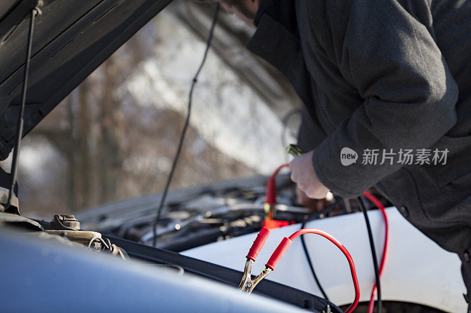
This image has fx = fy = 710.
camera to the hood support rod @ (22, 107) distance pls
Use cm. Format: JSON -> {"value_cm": 187}
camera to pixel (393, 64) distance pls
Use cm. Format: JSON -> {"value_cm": 210}
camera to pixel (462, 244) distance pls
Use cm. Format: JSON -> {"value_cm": 245}
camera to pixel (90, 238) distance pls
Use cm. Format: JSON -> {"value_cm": 190}
